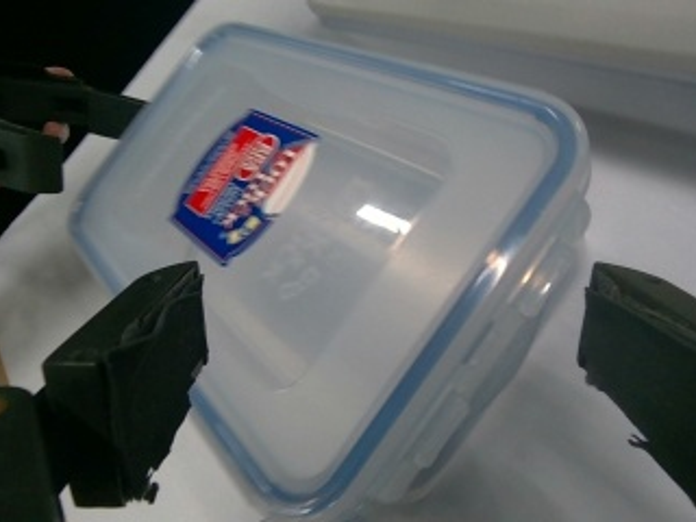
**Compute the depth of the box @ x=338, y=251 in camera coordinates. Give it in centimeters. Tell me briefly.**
Approximately 13.1 centimetres.

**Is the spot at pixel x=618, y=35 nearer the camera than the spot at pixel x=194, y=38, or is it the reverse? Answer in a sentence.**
The spot at pixel x=618, y=35 is in front.

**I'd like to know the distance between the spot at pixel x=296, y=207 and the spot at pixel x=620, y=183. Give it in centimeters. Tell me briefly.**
Estimated: 11.6 centimetres.

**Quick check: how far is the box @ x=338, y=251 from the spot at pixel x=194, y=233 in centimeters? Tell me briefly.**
About 6.1 centimetres apart.

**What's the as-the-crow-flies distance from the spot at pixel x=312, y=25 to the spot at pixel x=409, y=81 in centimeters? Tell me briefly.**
Somewhere around 19.3 centimetres.

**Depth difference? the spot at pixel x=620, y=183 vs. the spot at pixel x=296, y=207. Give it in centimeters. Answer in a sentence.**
The spot at pixel x=620, y=183 is 2.3 centimetres farther back.

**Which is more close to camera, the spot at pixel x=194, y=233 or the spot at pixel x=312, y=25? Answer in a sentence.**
That would be the spot at pixel x=194, y=233.

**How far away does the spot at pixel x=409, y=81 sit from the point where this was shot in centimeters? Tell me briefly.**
14.7 centimetres or so.

